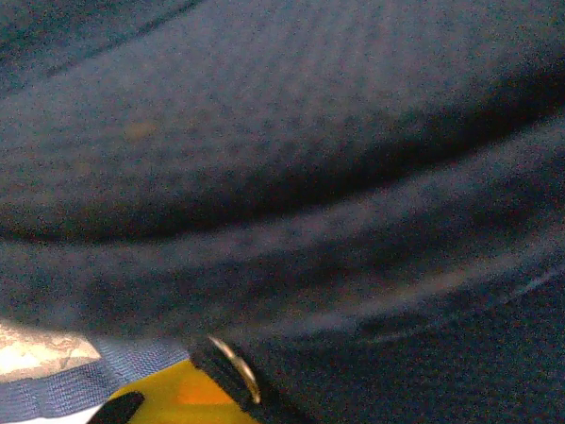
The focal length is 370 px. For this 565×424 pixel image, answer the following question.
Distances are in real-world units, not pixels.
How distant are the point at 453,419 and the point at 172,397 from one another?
4.7cm

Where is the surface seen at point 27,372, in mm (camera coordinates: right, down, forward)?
(-155, 97, 219)

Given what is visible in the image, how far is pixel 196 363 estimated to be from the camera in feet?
0.246

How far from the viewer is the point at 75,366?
0.211 metres

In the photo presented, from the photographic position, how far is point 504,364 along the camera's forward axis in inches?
2.43

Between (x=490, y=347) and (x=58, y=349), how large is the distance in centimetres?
23.7

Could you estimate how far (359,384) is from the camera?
0.071 m

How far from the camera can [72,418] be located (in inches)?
8.03

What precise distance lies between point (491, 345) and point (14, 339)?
0.268 metres

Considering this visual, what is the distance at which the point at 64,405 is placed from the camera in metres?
0.207

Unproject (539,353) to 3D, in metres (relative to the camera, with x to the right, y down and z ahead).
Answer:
(0.043, 0.024, 0.061)

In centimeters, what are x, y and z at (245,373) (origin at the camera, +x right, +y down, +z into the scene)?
(-0.7, 3.0, 6.8)

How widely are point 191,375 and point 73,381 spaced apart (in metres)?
0.184

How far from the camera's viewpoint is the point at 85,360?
0.211 meters

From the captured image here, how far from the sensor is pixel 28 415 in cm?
21.2

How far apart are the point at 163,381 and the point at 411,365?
0.152 ft

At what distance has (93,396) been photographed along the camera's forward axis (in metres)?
0.203
